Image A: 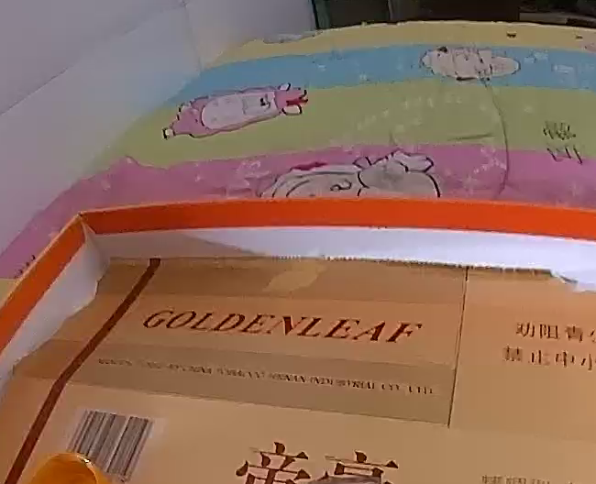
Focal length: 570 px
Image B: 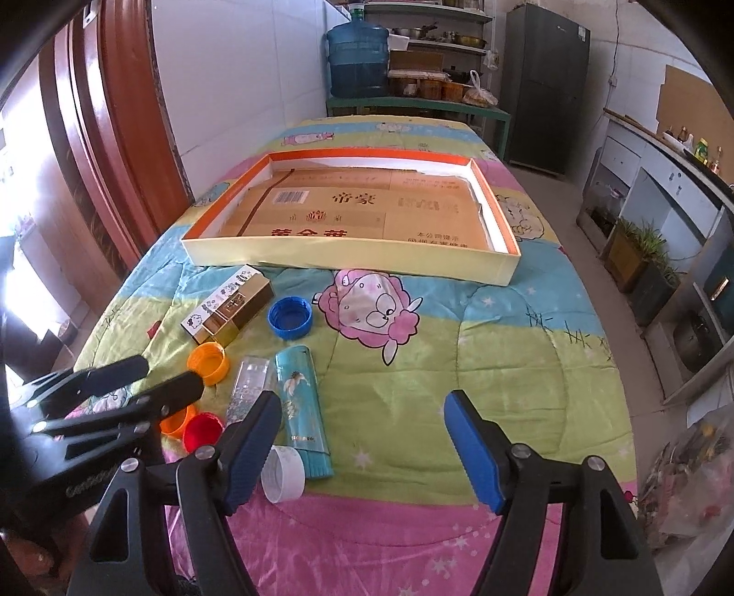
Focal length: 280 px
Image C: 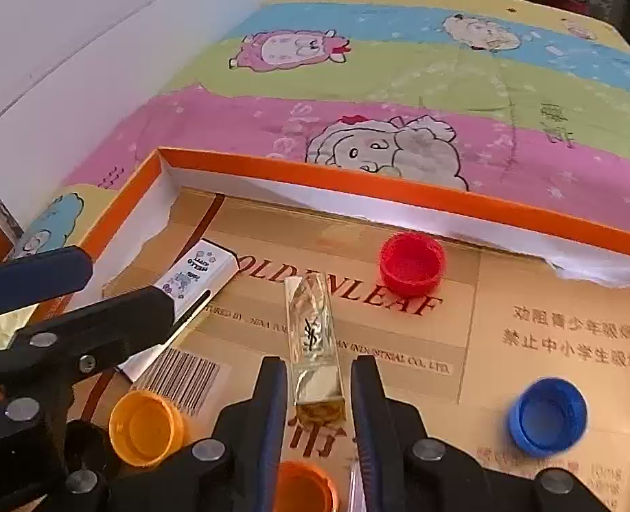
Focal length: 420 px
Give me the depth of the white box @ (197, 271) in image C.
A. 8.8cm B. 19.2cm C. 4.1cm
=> B. 19.2cm
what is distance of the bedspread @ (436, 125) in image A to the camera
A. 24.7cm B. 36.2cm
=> B. 36.2cm
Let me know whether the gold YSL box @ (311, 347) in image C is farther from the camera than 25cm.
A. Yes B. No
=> B. No
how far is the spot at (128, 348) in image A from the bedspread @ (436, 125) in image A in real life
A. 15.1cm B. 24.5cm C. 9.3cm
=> B. 24.5cm
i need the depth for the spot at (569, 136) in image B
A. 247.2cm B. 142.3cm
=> B. 142.3cm
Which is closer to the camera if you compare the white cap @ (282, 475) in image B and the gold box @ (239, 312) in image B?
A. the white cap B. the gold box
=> A. the white cap
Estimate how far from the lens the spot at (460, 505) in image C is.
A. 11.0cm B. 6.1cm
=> B. 6.1cm
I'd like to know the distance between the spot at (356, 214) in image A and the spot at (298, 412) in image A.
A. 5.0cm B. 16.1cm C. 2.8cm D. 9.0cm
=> D. 9.0cm
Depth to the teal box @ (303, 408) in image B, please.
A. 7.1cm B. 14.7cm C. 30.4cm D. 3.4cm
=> B. 14.7cm
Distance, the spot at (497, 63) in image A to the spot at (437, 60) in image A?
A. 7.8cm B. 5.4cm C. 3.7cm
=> B. 5.4cm
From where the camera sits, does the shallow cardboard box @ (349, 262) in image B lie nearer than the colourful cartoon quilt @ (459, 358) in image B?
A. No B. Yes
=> A. No
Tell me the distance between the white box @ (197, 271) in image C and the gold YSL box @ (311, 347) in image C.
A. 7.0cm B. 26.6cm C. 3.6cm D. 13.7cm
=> A. 7.0cm
